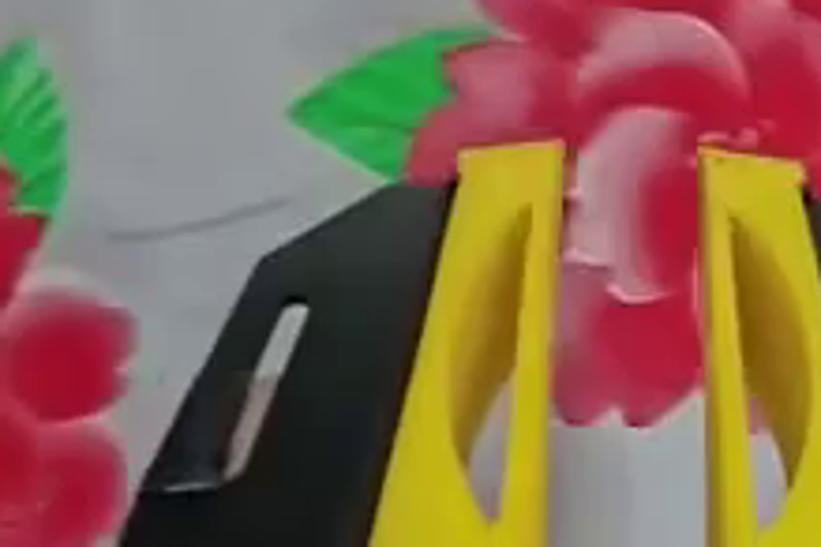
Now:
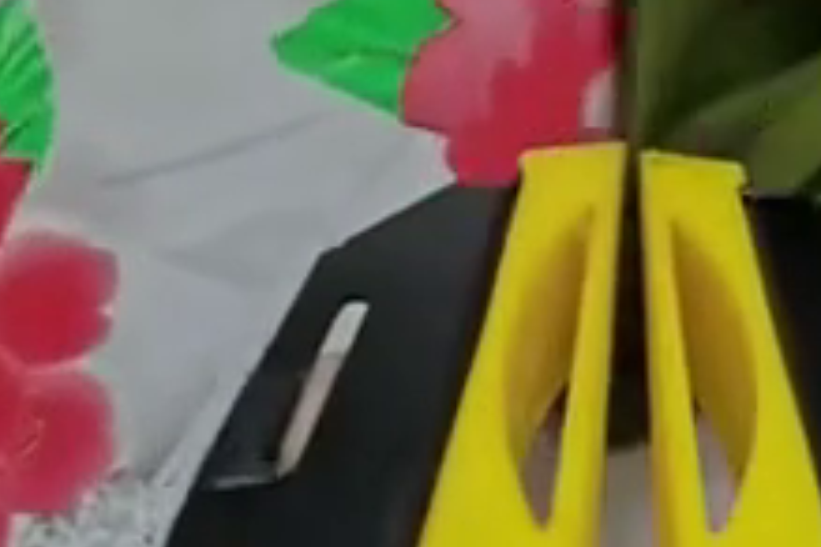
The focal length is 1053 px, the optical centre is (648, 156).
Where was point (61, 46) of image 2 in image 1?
[77, 97]
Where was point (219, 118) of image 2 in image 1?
[238, 182]
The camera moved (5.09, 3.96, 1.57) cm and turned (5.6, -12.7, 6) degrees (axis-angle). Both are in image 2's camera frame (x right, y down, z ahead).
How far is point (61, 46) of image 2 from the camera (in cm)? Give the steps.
Match in image 1: (77, 97)
Lens distortion: too large to triangulate
Depth: about 19.2 cm
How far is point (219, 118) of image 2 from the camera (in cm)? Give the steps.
Match in image 1: (238, 182)
Lens distortion: too large to triangulate
Depth: about 19.9 cm
